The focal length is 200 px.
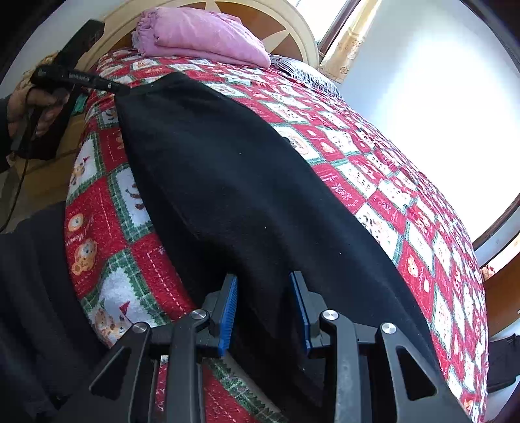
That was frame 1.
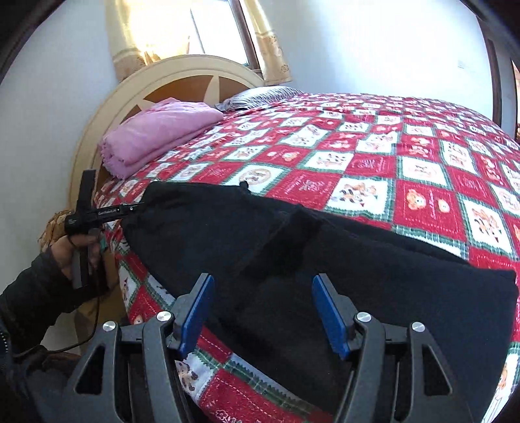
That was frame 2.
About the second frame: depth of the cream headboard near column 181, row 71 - 95.4 centimetres
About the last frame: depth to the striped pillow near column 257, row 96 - 114.3 centimetres
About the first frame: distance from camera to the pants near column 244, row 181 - 15.5 centimetres
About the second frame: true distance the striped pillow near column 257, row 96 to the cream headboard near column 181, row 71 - 55.2 centimetres
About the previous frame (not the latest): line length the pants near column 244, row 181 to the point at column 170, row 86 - 23.0 centimetres
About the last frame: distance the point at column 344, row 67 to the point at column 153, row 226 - 241.1 centimetres
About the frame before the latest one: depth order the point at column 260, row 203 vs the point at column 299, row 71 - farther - the point at column 299, row 71
